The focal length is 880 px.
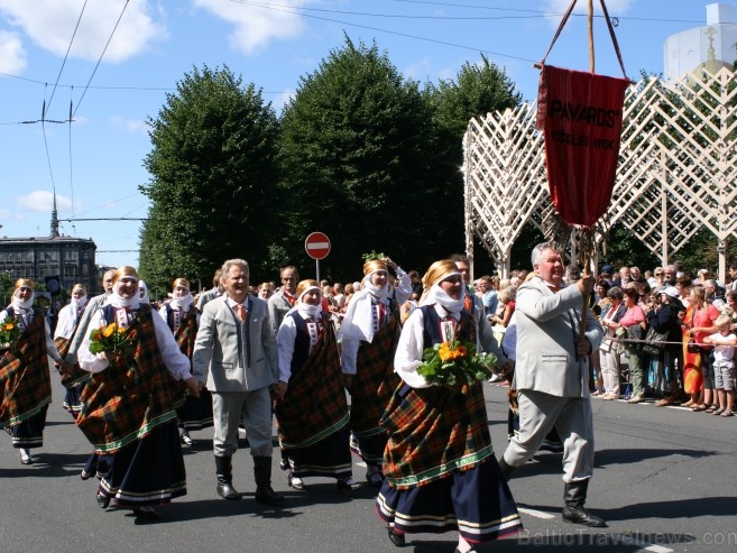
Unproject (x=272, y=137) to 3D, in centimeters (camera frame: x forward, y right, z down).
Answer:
(3385, -370, -534)

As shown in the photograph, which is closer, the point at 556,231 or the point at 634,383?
the point at 634,383

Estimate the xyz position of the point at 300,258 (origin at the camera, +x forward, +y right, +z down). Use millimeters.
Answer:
(38520, -2989, -784)

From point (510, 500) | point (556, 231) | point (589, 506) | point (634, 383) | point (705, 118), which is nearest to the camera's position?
point (510, 500)

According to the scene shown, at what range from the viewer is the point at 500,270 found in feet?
95.2

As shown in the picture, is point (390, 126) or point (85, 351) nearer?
point (85, 351)

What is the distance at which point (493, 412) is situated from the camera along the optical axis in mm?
12490

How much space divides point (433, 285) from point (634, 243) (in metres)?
33.7

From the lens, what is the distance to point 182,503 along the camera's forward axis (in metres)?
7.37

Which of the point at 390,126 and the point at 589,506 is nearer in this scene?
the point at 589,506

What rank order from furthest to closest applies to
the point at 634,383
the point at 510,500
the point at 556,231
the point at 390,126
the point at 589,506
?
1. the point at 390,126
2. the point at 556,231
3. the point at 634,383
4. the point at 589,506
5. the point at 510,500

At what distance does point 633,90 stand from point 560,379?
1930 cm

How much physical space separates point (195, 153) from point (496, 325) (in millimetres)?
19439

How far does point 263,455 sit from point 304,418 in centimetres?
57

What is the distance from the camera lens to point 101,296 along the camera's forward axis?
9.32 meters

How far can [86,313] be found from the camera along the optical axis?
7.62m

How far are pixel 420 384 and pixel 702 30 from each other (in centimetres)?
8330

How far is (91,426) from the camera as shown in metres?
6.92

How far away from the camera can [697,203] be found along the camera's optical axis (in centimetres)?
2227

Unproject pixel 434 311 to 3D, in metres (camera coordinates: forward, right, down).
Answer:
(6.13, 0.46, 0.24)

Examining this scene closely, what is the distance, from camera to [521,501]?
23.3ft

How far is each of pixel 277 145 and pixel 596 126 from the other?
28.2 metres

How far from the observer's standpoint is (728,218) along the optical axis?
20683 millimetres
